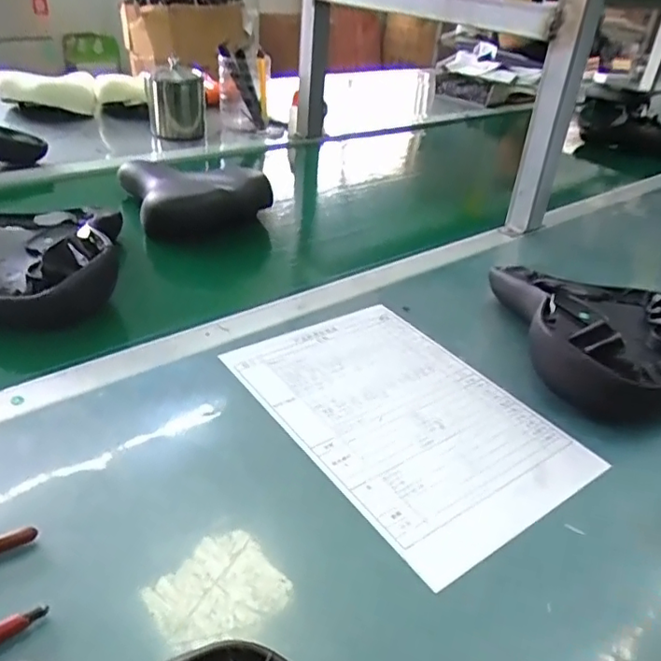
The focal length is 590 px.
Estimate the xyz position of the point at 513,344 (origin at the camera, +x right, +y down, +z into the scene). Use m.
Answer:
(0.194, 0.015, 0.620)

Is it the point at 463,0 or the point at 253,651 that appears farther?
the point at 463,0

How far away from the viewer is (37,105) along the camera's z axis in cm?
123.8

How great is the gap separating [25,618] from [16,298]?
322 mm

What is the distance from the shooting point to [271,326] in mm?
639

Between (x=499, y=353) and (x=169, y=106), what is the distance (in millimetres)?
900

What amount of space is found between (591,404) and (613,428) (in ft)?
0.09

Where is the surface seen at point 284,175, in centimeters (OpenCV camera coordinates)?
(-10.3, -34.4, 130.7)

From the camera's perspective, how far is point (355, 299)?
683mm

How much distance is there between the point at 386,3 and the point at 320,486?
0.91 metres

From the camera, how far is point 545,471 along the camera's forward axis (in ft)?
1.58

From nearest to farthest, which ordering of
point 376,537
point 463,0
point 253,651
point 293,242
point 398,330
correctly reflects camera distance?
1. point 253,651
2. point 376,537
3. point 398,330
4. point 463,0
5. point 293,242

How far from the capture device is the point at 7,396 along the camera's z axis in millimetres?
493

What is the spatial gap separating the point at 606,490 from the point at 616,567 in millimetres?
76

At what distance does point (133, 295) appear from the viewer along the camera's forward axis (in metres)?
0.82

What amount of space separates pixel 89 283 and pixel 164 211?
0.644 ft

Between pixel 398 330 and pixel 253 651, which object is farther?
pixel 398 330

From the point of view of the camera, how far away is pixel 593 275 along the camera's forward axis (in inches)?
33.98

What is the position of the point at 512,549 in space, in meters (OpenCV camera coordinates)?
(0.124, 0.150, 0.402)

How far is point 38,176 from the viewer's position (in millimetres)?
994

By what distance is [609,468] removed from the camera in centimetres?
49.0

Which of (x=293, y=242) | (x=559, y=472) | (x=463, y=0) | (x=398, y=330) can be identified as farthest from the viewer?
(x=293, y=242)

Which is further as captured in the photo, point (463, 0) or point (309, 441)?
point (463, 0)
